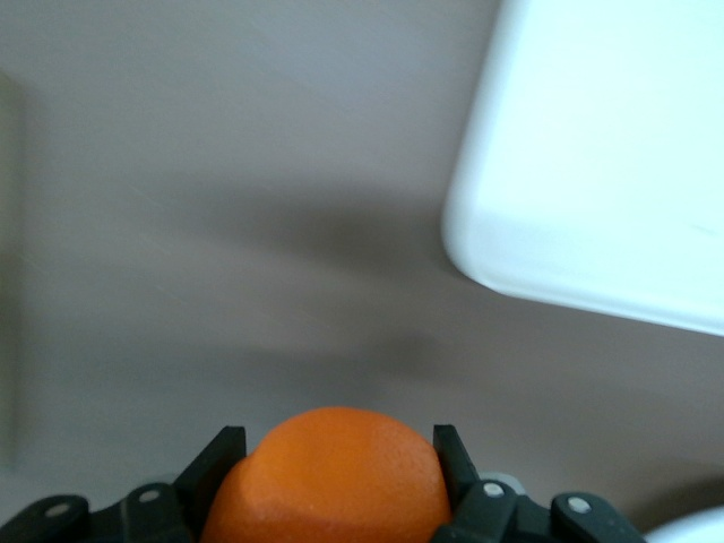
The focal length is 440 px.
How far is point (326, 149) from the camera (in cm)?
22.6
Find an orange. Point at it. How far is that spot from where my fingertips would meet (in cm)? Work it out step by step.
Where the fingertips would meet: pixel (338, 442), depth: about 16.4 cm
Orange: pixel (341, 474), depth: about 11.1 cm
Forward = object depth - fingertip depth = 11.1 - 16.4 = -5.3 cm
Right of the fingertips: about 0.4 cm
Down from the fingertips: about -1.2 cm
Total distance = sqrt(forward^2 + right^2 + down^2) = sqrt((-5.3)^2 + 0.4^2 + (-1.2)^2) = 5.4 cm
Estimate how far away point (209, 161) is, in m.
0.226
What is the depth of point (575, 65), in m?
0.216
